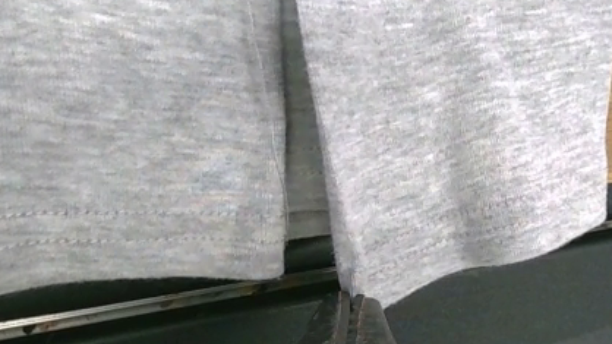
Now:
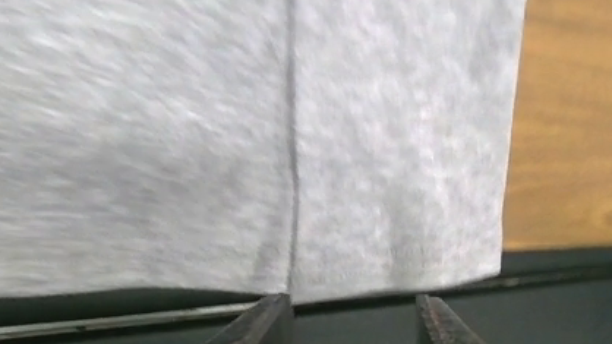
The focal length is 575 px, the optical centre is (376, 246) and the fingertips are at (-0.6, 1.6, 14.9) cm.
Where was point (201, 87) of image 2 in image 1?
out of view
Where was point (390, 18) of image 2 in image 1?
out of view
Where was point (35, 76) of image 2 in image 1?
out of view
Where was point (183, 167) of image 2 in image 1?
[99, 102]
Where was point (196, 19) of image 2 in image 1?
out of view
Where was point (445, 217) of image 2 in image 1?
[528, 149]
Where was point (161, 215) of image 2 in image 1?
[76, 179]
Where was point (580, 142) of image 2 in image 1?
out of view
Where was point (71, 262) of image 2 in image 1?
out of view
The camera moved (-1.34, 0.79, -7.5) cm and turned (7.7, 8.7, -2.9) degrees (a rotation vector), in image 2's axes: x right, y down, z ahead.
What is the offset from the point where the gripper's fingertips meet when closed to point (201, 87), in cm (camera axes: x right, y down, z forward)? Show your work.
Same point in image 1: out of view, so can't triangulate
Depth by eye ≈ 19.1 cm
Right of the camera = (x − centre x) × depth ÷ focal length = (201 − 376) × 19.1 ÷ 575 = -5.8 cm
Down from the camera = (y − centre y) × depth ÷ focal length = (87 − 246) × 19.1 ÷ 575 = -5.3 cm
From the fingertips = (right, down, depth) − fingertips = (-5.8, -5.3, 19.1) − (-0.6, 1.6, 14.9) = (-5.2, -6.9, 4.2) cm
If I closed now, would that point be between the fingertips? no
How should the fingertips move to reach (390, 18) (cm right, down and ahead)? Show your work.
Same point in image 1: out of view, so can't triangulate
Depth by eye ≈ 22.1 cm
Right of the camera = (x − centre x) × depth ÷ focal length = (390 − 376) × 22.1 ÷ 575 = 0.5 cm
Down from the camera = (y − centre y) × depth ÷ focal length = (18 − 246) × 22.1 ÷ 575 = -8.8 cm
From the fingertips = (right, down, depth) − fingertips = (0.5, -8.8, 22.1) − (-0.6, 1.6, 14.9) = (1.1, -10.4, 7.2) cm
If I closed now, would that point be between the fingertips? no
